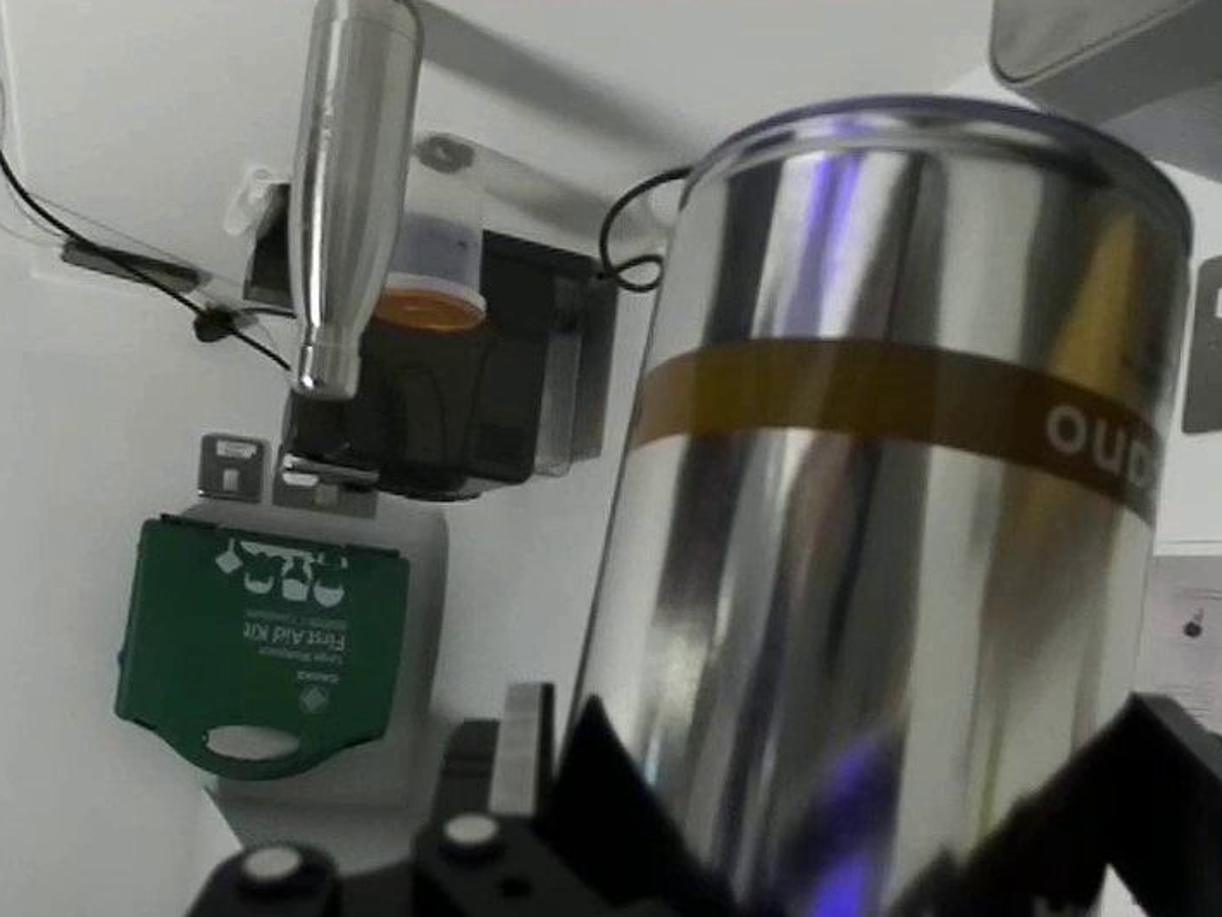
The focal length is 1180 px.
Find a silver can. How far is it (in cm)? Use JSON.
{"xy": [876, 578], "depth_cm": 13.0}
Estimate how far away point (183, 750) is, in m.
1.559
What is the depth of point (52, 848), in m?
1.584
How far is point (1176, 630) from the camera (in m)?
0.562
